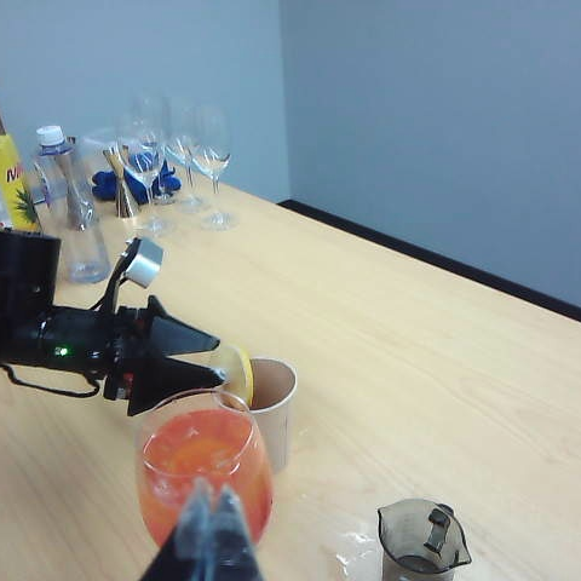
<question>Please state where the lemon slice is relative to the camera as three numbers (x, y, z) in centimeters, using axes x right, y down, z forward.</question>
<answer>(-3.3, 6.8, 50.5)</answer>
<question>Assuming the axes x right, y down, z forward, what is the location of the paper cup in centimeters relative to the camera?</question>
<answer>(0.8, 8.2, 51.5)</answer>
